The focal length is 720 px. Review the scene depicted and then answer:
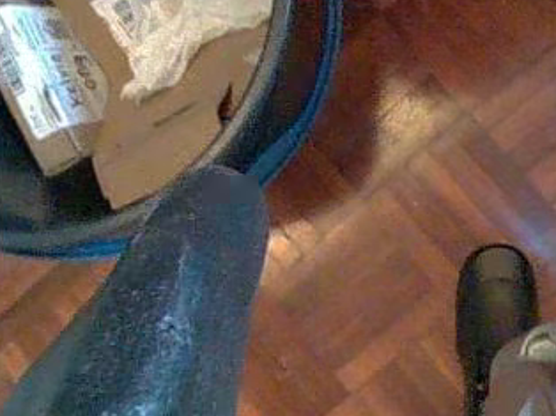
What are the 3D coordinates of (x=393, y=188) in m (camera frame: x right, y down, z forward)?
(0.104, -0.018, 0.639)

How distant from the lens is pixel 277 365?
662 millimetres

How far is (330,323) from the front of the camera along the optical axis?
0.652 meters

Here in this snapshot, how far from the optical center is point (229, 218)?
8.7 cm

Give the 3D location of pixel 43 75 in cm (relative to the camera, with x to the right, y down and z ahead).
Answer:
(-16.8, -9.6, 53.4)

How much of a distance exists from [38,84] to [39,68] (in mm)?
13

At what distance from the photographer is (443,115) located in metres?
0.629

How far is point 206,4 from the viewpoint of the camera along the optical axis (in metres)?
0.504

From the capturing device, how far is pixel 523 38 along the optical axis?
61.0 cm

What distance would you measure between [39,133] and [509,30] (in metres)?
0.397

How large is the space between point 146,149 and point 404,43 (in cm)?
26.4

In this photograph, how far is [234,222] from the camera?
0.287 feet

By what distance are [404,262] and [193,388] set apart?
0.585 m

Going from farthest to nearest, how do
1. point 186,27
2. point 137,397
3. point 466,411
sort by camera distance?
point 466,411, point 186,27, point 137,397

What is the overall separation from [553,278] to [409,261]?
128 mm

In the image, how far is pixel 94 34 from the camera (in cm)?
55.2

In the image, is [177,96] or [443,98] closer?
[177,96]

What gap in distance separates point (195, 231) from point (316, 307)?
584 mm

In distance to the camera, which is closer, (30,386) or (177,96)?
(30,386)

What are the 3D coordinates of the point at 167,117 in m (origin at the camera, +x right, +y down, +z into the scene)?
(-0.077, -0.064, 0.515)

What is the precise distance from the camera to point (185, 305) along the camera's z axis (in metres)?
0.070

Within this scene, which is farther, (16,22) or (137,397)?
(16,22)

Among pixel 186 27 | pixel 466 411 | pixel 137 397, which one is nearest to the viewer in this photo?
pixel 137 397
